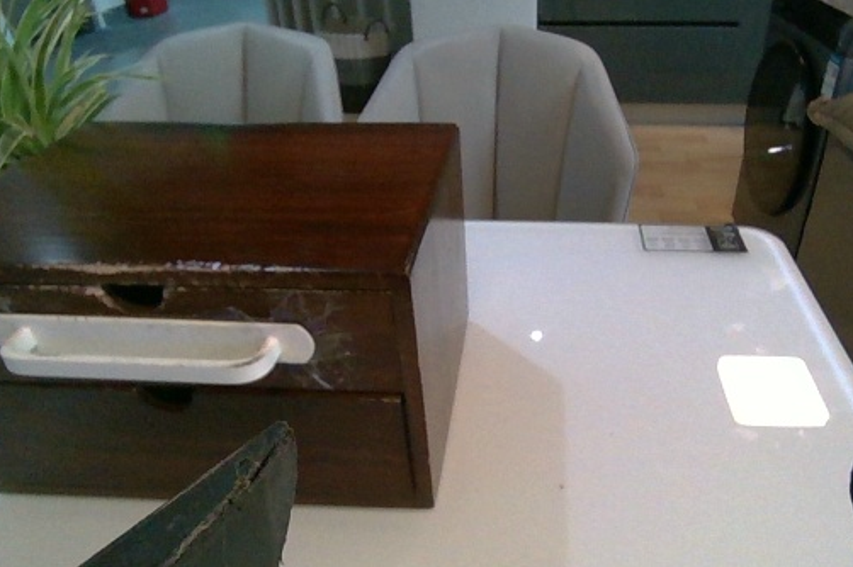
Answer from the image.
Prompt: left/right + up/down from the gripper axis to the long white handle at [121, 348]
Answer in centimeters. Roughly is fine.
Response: Left by 26 cm, down by 17 cm

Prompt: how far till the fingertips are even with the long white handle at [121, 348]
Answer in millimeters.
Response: 277 mm

